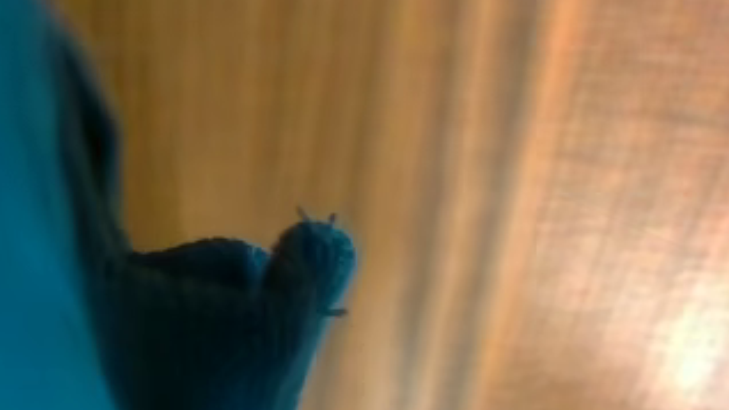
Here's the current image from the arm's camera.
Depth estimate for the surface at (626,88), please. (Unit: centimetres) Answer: 16.9 centimetres
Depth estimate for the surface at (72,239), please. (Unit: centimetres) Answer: 18.5 centimetres
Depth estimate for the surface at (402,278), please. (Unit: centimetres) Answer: 19.1 centimetres
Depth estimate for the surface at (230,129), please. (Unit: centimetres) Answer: 17.4 centimetres
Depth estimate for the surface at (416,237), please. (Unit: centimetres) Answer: 18.6 centimetres
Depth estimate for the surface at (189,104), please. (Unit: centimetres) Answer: 17.2 centimetres
